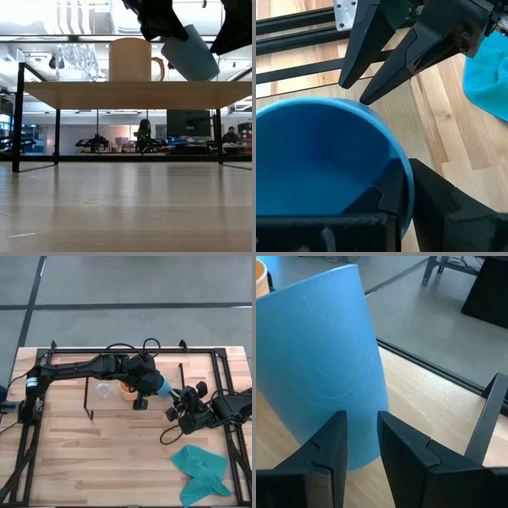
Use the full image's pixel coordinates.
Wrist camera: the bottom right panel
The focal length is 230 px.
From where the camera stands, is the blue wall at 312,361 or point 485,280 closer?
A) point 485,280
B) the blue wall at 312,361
B) the blue wall at 312,361
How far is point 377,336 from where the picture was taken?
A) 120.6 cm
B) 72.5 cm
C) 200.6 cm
C) 200.6 cm
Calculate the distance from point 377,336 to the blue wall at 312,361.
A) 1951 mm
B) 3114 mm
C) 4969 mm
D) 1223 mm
A) 1951 mm
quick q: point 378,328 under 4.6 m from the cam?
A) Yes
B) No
A) Yes
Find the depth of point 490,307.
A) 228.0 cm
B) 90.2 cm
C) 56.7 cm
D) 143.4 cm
A) 228.0 cm
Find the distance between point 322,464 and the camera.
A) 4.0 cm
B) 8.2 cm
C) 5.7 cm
C) 5.7 cm
